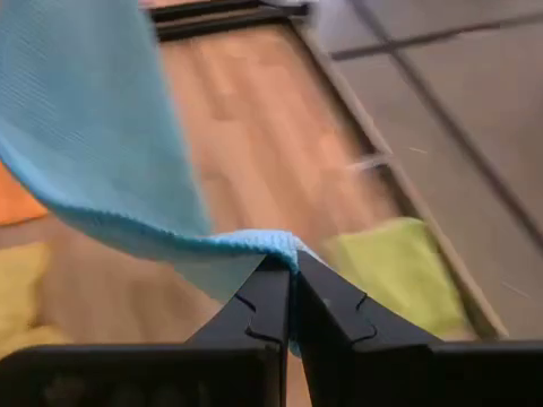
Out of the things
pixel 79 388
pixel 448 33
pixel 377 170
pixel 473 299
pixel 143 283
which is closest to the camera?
pixel 79 388

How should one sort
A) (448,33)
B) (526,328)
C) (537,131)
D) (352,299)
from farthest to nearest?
1. (448,33)
2. (537,131)
3. (526,328)
4. (352,299)

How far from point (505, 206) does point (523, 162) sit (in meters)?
0.316

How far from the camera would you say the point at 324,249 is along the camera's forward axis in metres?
0.521

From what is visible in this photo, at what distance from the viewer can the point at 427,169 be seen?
1701 millimetres

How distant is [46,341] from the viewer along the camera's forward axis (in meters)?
0.409

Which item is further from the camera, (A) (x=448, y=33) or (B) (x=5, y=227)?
(A) (x=448, y=33)

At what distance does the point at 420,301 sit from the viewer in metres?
0.480

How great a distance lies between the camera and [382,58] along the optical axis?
204.3cm

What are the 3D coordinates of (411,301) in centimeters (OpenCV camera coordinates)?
(18.1, 12.7, 48.0)

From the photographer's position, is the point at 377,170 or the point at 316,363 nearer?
the point at 316,363

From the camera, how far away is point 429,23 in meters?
2.267

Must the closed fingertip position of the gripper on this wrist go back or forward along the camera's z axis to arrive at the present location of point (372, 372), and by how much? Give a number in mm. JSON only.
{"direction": "back", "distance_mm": 55}

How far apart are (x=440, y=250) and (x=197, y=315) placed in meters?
0.350

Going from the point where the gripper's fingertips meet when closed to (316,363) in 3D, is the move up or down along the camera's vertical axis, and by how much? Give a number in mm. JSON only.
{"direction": "down", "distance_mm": 18}

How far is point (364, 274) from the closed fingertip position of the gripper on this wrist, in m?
0.402

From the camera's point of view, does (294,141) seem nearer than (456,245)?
Yes

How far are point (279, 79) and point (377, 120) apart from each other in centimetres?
125.7

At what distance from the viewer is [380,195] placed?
0.578 m

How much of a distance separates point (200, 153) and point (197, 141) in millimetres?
22

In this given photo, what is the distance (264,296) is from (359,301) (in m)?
0.019

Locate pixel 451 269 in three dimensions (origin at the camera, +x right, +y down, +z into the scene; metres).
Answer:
(0.254, 0.093, 0.521)

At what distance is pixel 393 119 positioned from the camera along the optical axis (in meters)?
1.822

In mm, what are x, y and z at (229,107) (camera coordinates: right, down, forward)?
(-71, -160, 615)

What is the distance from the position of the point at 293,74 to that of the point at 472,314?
0.485m

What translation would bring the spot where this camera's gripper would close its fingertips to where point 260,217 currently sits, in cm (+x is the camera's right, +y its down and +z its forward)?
(-2.4, 0.2, 42.0)

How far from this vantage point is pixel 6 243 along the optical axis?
45.8 centimetres
